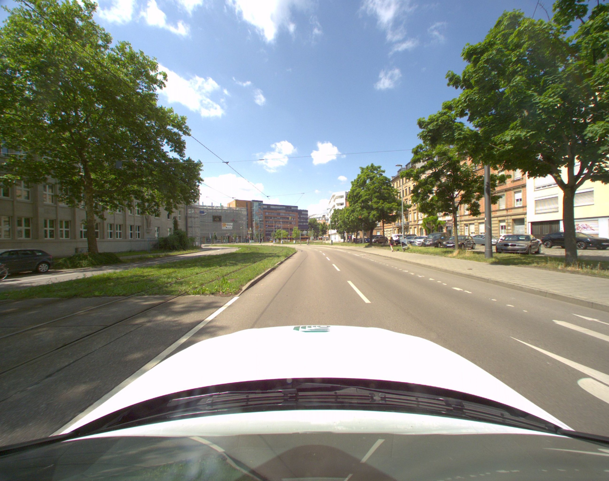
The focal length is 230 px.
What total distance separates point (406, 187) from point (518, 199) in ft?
107

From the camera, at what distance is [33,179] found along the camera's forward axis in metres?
18.7

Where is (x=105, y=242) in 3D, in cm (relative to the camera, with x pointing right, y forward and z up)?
(-2524, 2824, -45)

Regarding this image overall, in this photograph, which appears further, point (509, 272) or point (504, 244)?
point (504, 244)

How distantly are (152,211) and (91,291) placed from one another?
1963cm

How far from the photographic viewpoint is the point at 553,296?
19.6ft

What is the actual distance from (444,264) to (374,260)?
498 centimetres

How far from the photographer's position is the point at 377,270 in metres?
11.2

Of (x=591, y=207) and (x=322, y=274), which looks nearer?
(x=322, y=274)

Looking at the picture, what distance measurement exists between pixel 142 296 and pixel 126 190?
20639 mm

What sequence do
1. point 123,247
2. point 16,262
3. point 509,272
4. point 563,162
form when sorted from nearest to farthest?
point 509,272, point 563,162, point 16,262, point 123,247

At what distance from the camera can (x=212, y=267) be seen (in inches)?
471

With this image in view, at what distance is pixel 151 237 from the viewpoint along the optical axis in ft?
119

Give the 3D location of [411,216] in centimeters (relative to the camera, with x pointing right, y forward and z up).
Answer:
(2643, 5887, 567)

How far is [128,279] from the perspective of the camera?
29.0 feet

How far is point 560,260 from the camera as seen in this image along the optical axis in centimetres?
925

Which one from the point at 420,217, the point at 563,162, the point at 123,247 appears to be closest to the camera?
the point at 563,162

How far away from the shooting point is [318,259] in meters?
17.2

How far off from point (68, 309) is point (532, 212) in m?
39.0

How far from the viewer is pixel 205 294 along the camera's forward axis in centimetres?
618

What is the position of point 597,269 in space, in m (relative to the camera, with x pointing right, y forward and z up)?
(9.83, 7.77, -1.03)

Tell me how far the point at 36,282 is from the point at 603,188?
3954 cm

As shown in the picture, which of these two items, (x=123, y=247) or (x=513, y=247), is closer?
(x=513, y=247)
